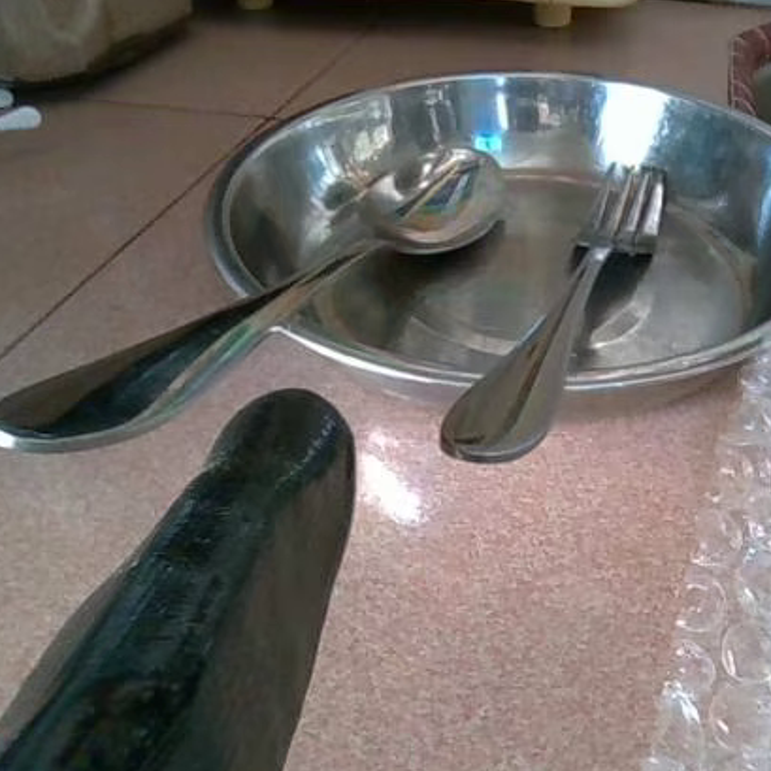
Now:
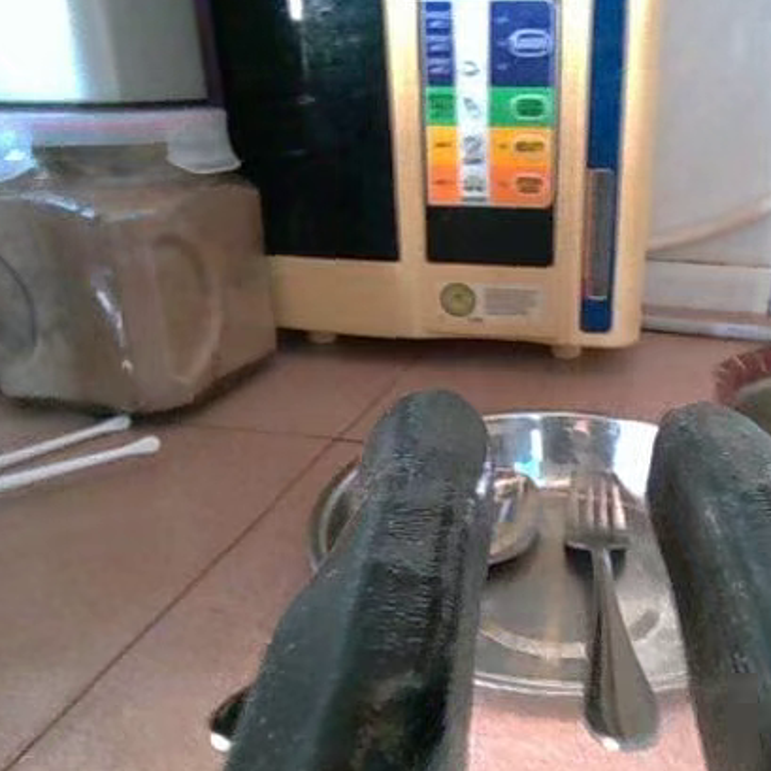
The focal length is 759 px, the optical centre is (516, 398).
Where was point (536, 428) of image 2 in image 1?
[500, 93]
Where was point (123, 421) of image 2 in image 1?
[3, 95]
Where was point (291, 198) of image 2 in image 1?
out of view
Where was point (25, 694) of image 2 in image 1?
out of view
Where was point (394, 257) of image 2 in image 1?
out of view
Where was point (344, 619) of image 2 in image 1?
on the gripper
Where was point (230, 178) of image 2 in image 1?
out of view
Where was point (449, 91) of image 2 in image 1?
out of view
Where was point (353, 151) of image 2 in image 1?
out of view
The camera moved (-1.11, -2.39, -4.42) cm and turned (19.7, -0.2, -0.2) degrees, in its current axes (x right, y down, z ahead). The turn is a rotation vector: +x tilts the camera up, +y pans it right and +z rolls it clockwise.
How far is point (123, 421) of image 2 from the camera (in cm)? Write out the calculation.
Same point in image 1: (3, 95)
Lens distortion: small
Without the rotation = (3, 95) rotated by (-19.7, 0.2, 0.2) degrees = (44, 369)
Shift in x = 44 − 123 = -79 px
Pixels from centre = 44 − 516 = -472 px
Depth = (focal length × move right − pixels from centre × move ahead) ÷ shift = (759 × (-1.11) − (-472) × (-4.42)) ÷ (-79) = (-842.49 − 2086.24) ÷ (-79) = -2928.73 ÷ (-79) = 37.1 cm
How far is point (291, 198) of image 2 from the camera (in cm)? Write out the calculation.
Same point in image 1: out of view, so can't triangulate
Depth ≈ 42.0 cm
